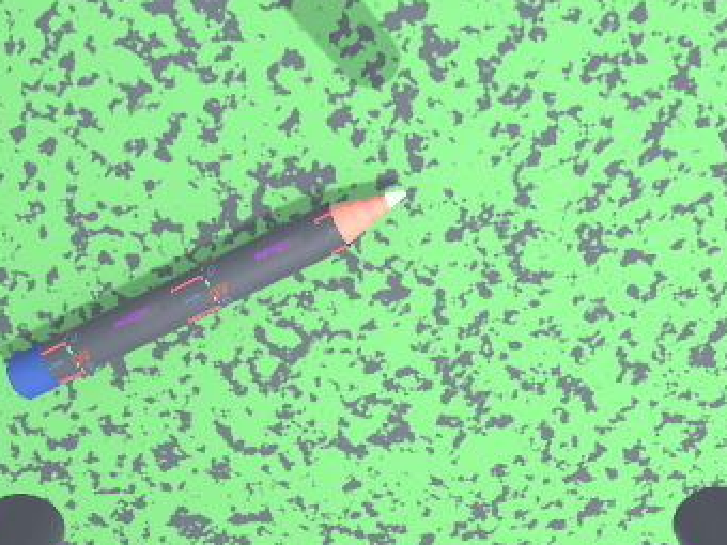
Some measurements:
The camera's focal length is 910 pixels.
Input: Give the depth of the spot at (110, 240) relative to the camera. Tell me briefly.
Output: 28.6 centimeters or so.
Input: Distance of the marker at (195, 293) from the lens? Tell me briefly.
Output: 27.8 centimeters.
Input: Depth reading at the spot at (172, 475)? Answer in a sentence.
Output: The depth is 32.0 centimeters.
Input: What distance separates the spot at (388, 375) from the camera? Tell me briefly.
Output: 30.8 centimeters, roughly.
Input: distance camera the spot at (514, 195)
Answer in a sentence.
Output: I'd estimate 28.5 centimeters.
